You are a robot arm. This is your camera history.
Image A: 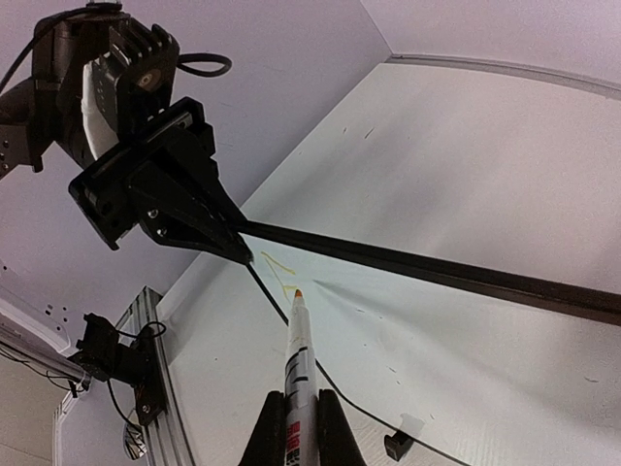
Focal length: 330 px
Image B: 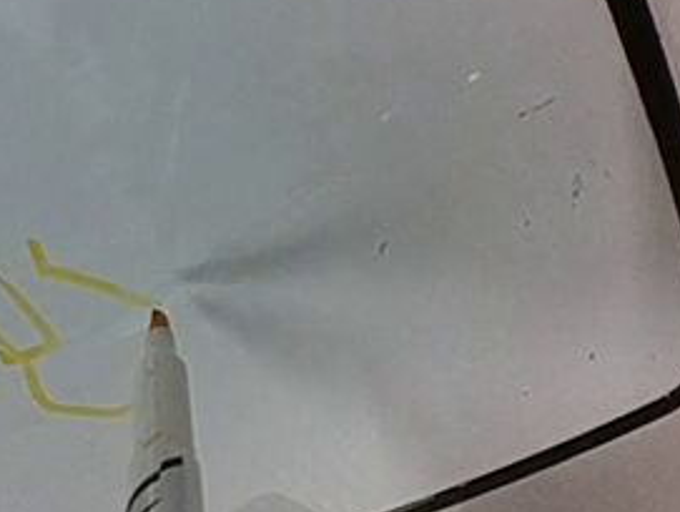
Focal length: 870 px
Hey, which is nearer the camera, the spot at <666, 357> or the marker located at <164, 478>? The marker located at <164, 478>
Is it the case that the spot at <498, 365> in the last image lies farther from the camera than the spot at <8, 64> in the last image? Yes
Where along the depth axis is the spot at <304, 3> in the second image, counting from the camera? 12.0 cm
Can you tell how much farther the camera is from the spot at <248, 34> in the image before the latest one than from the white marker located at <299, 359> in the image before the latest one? 42.2 cm
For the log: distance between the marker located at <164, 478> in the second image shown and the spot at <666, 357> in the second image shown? 11.6 cm
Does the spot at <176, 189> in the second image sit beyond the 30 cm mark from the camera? No
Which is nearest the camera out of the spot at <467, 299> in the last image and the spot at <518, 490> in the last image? The spot at <467, 299> in the last image
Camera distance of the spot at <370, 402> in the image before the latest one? 24.1 cm
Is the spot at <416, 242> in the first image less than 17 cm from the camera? No
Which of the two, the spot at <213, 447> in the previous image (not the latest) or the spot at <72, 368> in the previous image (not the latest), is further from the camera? The spot at <72, 368> in the previous image (not the latest)
